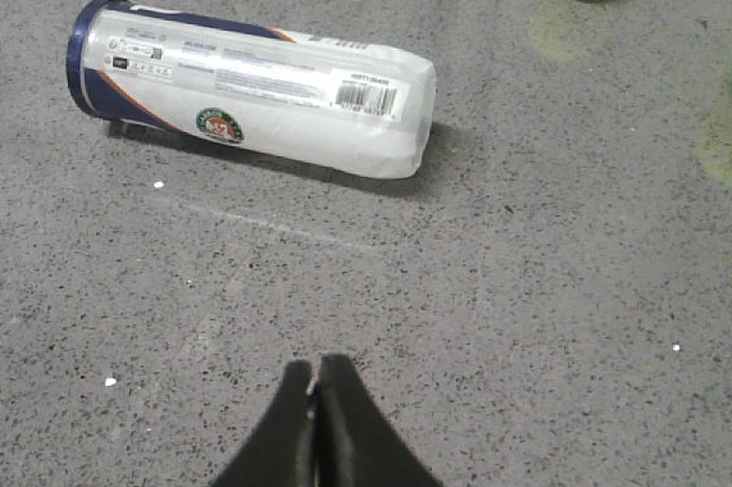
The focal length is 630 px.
the can at pixel <331, 101> width, estimated:
7.0 centimetres
the can at pixel <331, 101> max extent:
22.0 centimetres
